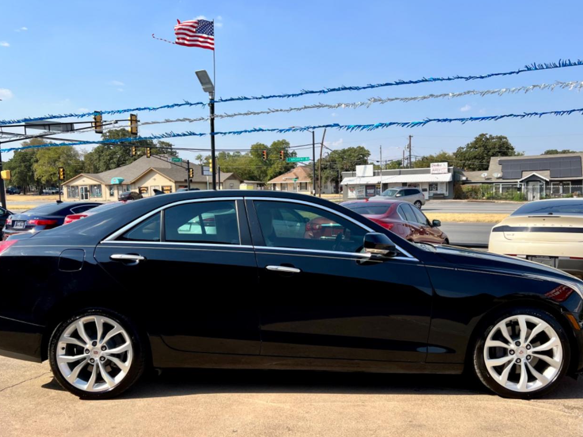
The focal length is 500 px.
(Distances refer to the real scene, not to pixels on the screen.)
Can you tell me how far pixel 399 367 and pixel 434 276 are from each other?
72 centimetres

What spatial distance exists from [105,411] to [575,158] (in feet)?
246

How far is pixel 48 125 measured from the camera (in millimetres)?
20068

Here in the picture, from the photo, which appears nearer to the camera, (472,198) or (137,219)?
(137,219)

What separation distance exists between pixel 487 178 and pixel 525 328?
77589mm

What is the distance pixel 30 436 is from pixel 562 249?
6425 millimetres

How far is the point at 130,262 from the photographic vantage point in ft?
12.3

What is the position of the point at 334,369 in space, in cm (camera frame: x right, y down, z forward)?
(33, 114, 375)

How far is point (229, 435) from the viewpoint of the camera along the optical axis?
125 inches

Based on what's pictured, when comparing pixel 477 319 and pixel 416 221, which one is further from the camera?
pixel 416 221

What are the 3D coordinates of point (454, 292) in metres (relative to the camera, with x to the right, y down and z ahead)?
(1.19, 0.54, 3.65)

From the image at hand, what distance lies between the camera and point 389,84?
368 inches

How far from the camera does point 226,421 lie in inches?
133

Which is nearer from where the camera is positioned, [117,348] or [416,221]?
[117,348]

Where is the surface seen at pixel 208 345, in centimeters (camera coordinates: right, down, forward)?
(-62, 95, 375)

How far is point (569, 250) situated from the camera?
6657 mm

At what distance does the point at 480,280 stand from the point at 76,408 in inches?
122

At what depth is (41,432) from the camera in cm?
327

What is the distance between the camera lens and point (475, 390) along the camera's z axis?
3.90 m

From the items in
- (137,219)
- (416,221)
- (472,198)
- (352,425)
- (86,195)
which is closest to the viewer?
(352,425)

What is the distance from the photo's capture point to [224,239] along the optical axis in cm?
385

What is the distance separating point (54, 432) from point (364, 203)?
721 cm

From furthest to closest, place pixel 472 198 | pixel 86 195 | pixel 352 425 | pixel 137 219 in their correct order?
pixel 86 195
pixel 472 198
pixel 137 219
pixel 352 425
